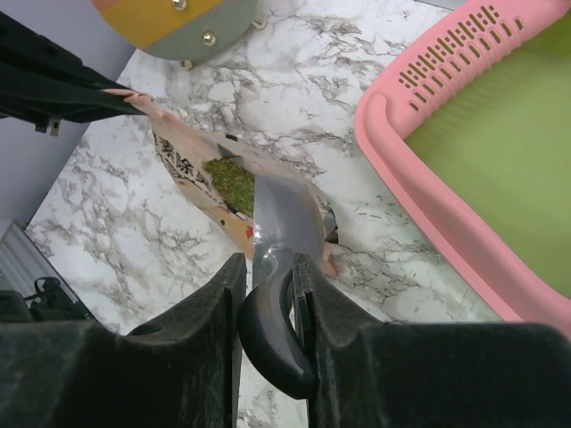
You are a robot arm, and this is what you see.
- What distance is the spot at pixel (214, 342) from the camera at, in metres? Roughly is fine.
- Depth: 0.08 metres.
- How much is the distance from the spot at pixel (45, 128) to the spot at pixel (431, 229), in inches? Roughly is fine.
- I'd say 15 inches.
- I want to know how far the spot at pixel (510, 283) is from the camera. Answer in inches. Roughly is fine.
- It's about 11 inches away.
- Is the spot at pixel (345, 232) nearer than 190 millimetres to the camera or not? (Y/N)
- N
